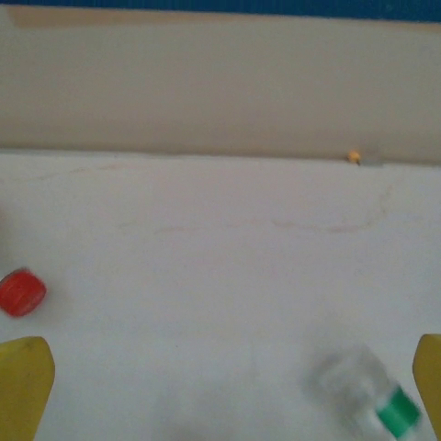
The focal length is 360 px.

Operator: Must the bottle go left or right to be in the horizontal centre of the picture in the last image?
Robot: left
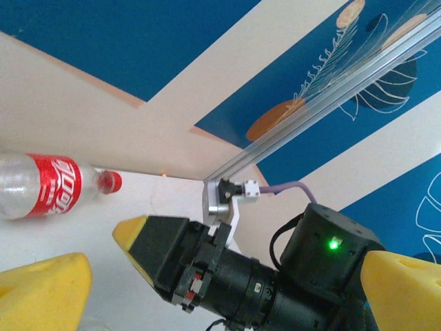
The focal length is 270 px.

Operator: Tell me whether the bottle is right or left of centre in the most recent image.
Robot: left
